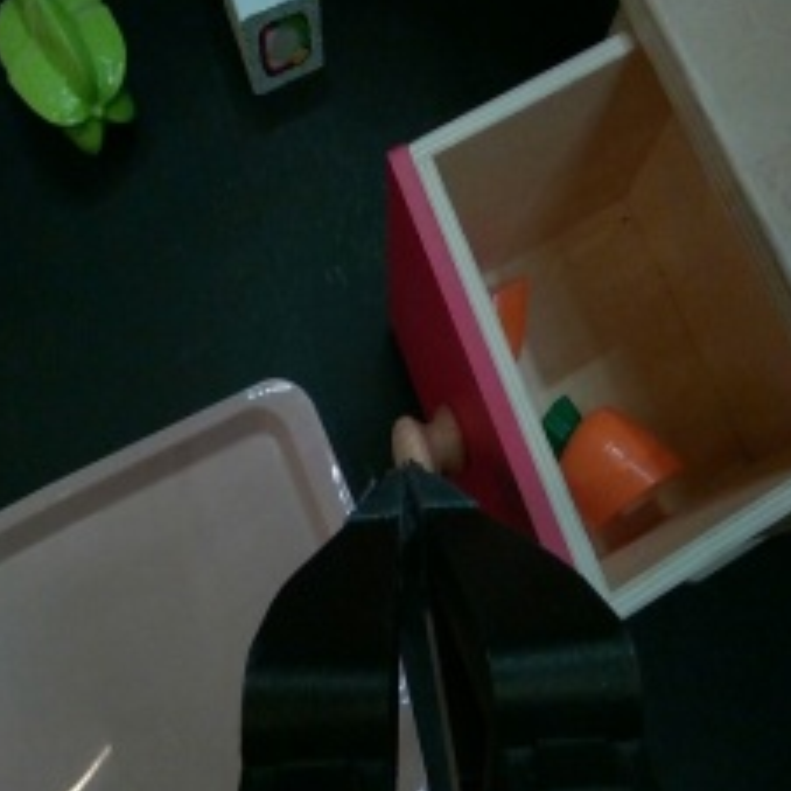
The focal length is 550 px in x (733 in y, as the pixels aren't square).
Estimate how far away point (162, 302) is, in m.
0.232
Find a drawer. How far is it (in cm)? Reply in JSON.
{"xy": [659, 292], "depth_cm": 23.2}
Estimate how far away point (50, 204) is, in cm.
24.2
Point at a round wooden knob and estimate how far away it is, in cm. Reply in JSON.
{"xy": [439, 446], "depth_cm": 17.3}
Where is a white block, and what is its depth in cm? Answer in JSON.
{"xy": [278, 26], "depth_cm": 23.2}
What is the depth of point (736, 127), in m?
0.139
